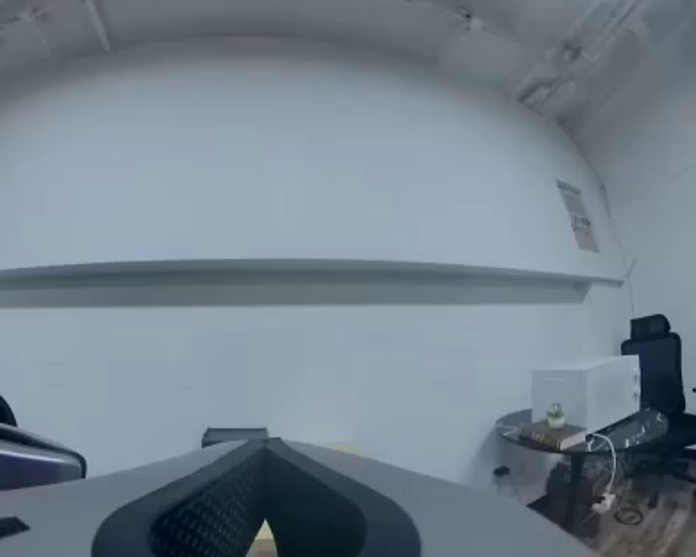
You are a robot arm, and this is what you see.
The spot at pixel (197, 409) — depth, in centimetres? Reply in plain English.
The z-distance from the camera to the spot at pixel (197, 409) is 86.8 centimeters.
Work out how far the spot at pixel (116, 384) is from the camera's viewpoint. I need it in centimetres. Reply in plain English.
The spot at pixel (116, 384) is at a depth of 77.0 centimeters.
Quick one: depth of the spot at pixel (438, 420), in centimetres? Reply in plain English.
The range from the camera to the spot at pixel (438, 420) is 119.5 centimeters.
Give me the direct distance from the spot at pixel (266, 307) to the spot at pixel (177, 324). I need it in centimetres. Reply in plain English.
The straight-line distance between the spot at pixel (266, 307) and the spot at pixel (177, 324) is 38.2 centimeters.
Estimate how far from the lens the spot at pixel (177, 324) is. I need it in centimetres. Reply in plain English.
From the lens, the spot at pixel (177, 324) is about 93.5 centimeters away.
what depth is the spot at pixel (131, 207) at
I need it in centimetres. Reply in plain English.
The spot at pixel (131, 207) has a depth from the camera of 85.1 centimeters.
Depth estimate for the spot at pixel (266, 307), please. I need it in centimetres. Reply in plain English.
From the lens, the spot at pixel (266, 307) is about 108.3 centimeters away.
Compute the depth of the spot at pixel (75, 429) in camera coordinates. I need it in centimetres. Reply in plain English.
Measured from the camera, the spot at pixel (75, 429) is 63.9 centimeters away.
